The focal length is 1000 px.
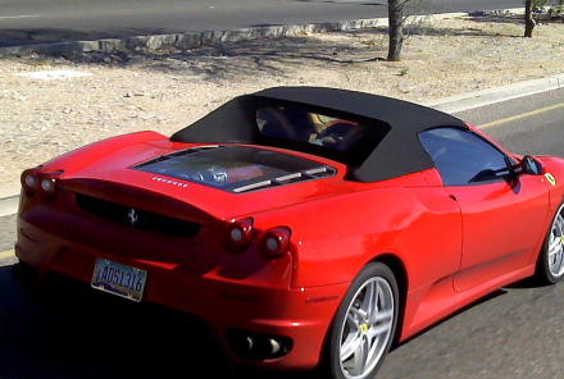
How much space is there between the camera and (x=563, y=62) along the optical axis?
789 inches

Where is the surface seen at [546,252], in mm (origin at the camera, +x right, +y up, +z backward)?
(1788, -429, -6727)

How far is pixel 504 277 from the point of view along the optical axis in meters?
6.29

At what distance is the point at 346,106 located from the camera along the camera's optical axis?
592 centimetres

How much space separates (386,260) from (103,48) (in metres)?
12.9

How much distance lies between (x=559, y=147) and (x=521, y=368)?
6.89 metres

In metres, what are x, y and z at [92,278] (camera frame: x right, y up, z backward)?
(-0.93, -0.44, -4.90)

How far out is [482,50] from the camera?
2105 cm

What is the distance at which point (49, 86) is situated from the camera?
13.6m

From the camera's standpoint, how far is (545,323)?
6.22m

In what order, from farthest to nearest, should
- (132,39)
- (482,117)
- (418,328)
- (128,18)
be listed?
(128,18) > (132,39) > (482,117) > (418,328)

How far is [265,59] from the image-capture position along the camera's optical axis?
57.6 ft

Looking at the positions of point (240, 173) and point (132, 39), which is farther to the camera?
point (132, 39)

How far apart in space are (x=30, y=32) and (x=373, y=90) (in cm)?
775

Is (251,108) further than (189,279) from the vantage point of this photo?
Yes

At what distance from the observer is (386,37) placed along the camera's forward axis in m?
21.4

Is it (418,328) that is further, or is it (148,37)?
(148,37)

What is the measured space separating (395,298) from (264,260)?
92 centimetres

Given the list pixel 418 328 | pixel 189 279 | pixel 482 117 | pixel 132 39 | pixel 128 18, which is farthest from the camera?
pixel 128 18

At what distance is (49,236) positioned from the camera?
510 centimetres

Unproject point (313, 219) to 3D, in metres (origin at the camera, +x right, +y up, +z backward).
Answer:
(0.15, -0.14, -4.73)

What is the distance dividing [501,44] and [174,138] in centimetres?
1737

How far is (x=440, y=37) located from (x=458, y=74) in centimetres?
530
